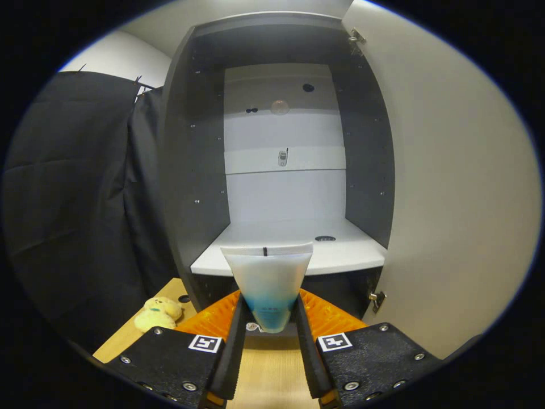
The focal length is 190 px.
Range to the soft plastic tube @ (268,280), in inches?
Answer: 4.0 in
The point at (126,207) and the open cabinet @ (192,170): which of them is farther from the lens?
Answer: The point at (126,207)
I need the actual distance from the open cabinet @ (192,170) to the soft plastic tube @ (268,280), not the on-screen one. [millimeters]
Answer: 283 mm
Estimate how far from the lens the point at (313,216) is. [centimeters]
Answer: 52.0 cm
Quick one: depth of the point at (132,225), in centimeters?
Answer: 72.9 cm
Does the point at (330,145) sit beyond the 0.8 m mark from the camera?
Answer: No
